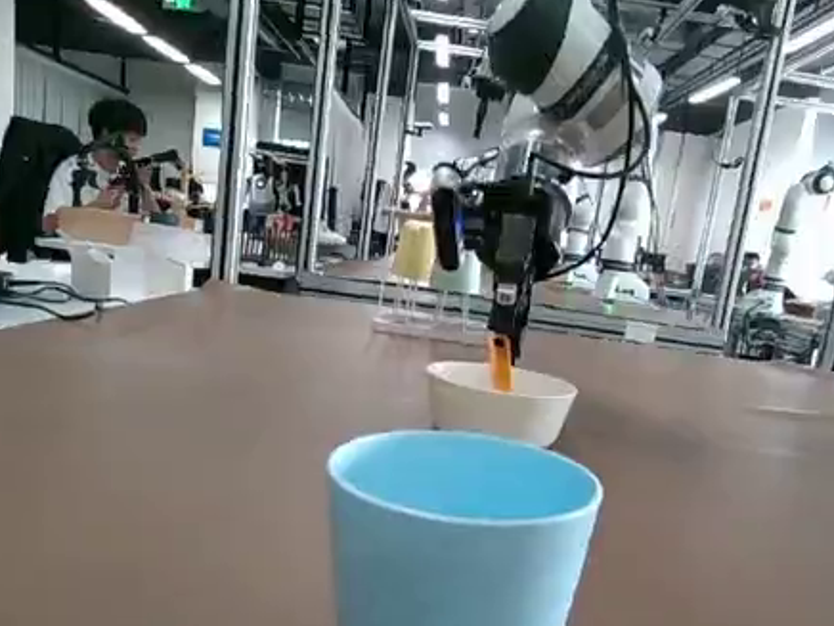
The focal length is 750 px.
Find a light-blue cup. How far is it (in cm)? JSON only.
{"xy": [460, 531], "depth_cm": 17.9}
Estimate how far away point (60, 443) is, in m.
0.44
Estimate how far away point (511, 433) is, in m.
0.55
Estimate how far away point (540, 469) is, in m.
0.23
